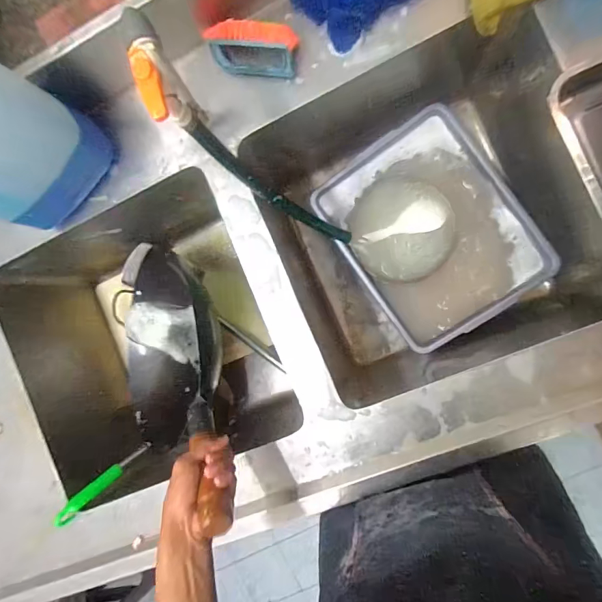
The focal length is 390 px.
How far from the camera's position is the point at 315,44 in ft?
1.860

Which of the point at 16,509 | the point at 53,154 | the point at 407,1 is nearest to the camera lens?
the point at 407,1

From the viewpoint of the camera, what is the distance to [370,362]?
2.818 ft

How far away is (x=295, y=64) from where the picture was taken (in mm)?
571

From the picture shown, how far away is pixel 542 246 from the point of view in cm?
69.8

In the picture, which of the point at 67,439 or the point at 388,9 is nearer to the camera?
the point at 388,9

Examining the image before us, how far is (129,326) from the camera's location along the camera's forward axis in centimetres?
87.2

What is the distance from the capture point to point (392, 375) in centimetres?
84.5

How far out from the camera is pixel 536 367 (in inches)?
20.88

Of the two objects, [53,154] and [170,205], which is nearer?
[53,154]

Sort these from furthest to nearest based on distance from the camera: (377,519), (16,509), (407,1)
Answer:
(16,509), (407,1), (377,519)

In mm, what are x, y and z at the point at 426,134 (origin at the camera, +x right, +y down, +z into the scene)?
(238, -314, 729)

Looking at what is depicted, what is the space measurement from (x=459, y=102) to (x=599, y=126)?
32.5 cm

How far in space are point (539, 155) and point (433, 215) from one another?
0.634ft

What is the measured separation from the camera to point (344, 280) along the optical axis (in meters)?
0.869

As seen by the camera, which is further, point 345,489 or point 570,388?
point 345,489

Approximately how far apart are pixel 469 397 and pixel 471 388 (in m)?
0.013

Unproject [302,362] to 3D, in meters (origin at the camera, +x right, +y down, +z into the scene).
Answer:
(0.003, 0.094, 0.590)

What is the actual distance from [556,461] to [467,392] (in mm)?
936

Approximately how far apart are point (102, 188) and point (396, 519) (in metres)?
0.651

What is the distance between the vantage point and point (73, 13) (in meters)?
0.592

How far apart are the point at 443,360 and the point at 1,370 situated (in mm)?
820

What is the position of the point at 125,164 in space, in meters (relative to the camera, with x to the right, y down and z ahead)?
(-0.286, -0.222, 0.628)
